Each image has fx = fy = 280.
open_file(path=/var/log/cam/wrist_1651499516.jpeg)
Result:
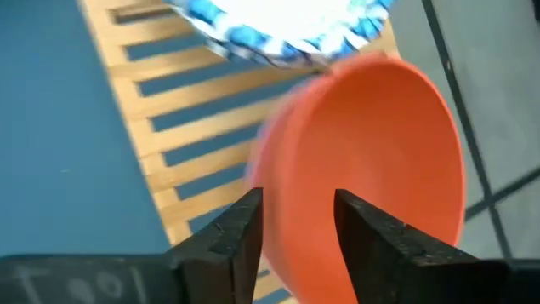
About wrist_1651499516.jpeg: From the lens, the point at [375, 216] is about 3.1 inches away.
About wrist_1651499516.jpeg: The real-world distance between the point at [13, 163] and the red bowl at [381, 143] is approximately 13.9 inches.
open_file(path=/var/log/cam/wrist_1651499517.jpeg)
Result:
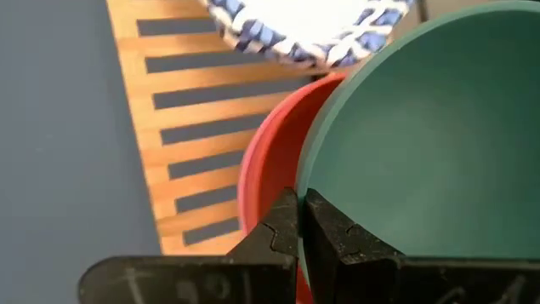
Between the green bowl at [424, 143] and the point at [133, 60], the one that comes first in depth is the green bowl at [424, 143].
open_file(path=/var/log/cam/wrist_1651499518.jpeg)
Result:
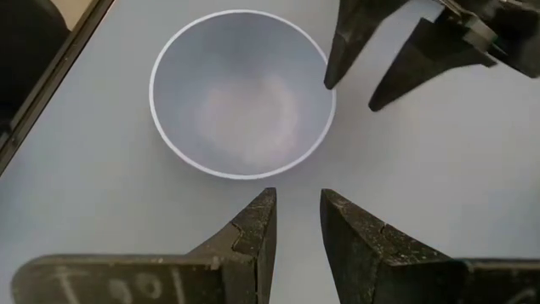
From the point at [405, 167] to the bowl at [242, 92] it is 7.5 inches.
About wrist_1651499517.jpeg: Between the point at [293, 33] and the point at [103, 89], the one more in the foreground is the point at [293, 33].
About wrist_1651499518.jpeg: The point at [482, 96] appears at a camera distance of 12.8 inches.
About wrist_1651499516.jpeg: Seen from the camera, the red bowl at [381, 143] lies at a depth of 7.7 inches.
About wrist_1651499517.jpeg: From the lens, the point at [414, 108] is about 5.1 inches away.
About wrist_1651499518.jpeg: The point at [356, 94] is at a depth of 12.3 inches.
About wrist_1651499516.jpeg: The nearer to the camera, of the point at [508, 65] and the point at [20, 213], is the point at [20, 213].
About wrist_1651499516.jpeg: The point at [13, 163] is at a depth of 11.1 inches.
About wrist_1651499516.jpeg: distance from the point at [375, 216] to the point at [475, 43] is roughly 70.8 inches
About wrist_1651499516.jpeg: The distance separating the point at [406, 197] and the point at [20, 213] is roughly 14.3 inches.
